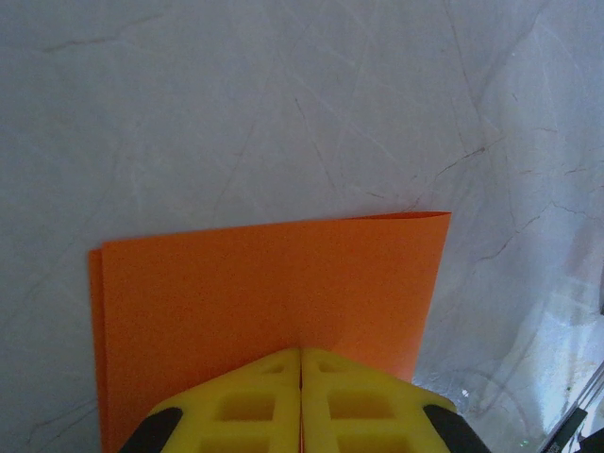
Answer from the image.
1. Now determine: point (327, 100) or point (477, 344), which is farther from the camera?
Point (477, 344) lies farther out.
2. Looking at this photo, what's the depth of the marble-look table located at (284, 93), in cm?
The marble-look table located at (284, 93) sits about 7.0 centimetres away.
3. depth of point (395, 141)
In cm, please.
9.4 centimetres or so.
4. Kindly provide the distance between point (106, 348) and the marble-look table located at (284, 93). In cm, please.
They're about 5.6 centimetres apart.
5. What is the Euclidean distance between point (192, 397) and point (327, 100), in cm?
6.3 centimetres or so.
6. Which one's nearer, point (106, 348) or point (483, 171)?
Point (106, 348) is nearer the lens.
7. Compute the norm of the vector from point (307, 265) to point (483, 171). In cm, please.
That's roughly 8.0 centimetres.
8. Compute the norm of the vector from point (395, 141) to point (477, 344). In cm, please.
approx 12.0 centimetres
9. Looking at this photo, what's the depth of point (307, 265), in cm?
I'd estimate 8.5 centimetres.
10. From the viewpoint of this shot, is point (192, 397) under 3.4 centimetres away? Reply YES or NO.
NO
